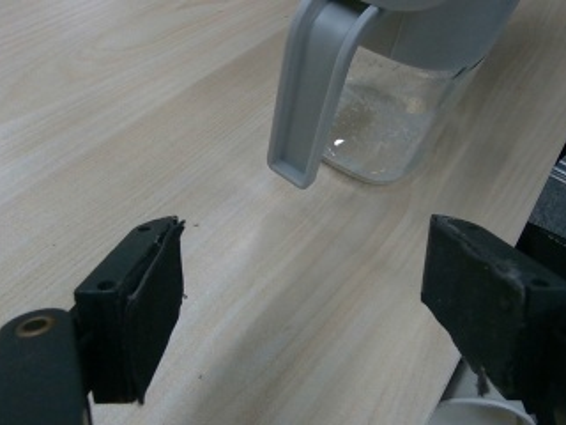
**distance from camera to the jar located at (395, 124)?**
160 millimetres

**Is pixel (405, 287) nearer the camera than pixel (351, 32) is? Answer yes or no.**
No

**Where along the depth axis is pixel (121, 181), counting from the camera?**
181 millimetres

**I want to know how far pixel (220, 397) is from the jar located at (395, 124).**
125 millimetres

**Is pixel (220, 397) nearer to the camera than pixel (221, 169), or the other way round?**
Pixel (220, 397)

**From the camera, how far is pixel (478, 195)?**
198 millimetres

**Find the distance between pixel (179, 383) and the camera.**
134 millimetres

